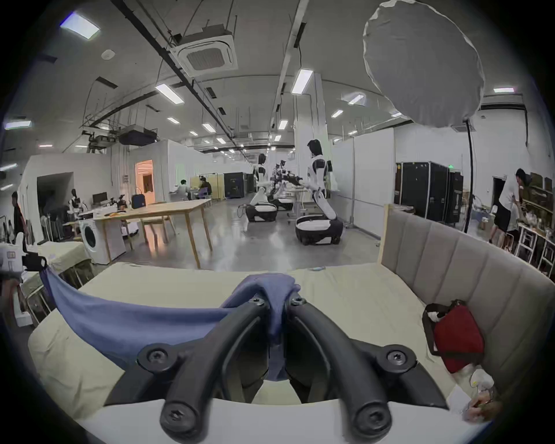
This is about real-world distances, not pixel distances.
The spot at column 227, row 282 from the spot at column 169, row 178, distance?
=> Somewhere around 671 cm.
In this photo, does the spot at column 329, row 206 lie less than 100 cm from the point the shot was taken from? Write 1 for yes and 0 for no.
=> 0
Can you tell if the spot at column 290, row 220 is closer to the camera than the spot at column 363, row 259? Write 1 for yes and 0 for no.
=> 0
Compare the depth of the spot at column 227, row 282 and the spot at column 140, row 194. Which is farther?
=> That would be the spot at column 140, row 194.
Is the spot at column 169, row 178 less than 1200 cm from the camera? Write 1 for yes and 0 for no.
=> 1
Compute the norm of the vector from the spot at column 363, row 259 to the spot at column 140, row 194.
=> It comes to 324 cm.
